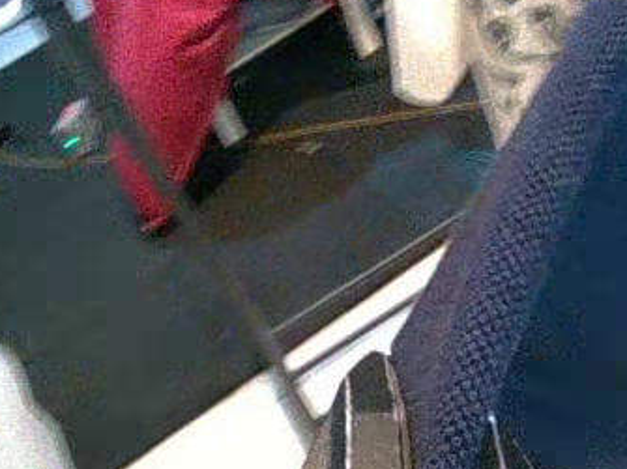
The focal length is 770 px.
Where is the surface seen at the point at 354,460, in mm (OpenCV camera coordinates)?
(4, 24, 79)

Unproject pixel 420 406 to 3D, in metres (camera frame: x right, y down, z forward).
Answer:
(0.012, 0.019, 0.082)

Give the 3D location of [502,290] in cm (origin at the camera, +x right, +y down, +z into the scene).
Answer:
(2.0, 0.6, 7.8)

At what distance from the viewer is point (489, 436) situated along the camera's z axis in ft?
0.257

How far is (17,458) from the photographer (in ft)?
3.148

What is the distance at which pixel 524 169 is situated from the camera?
0.084 metres

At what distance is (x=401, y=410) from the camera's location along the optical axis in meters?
0.086

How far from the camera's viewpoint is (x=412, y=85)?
0.917 meters

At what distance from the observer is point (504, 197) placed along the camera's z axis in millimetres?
84

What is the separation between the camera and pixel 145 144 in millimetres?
760

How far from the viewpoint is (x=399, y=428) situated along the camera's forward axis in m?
0.083

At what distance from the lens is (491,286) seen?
79 millimetres
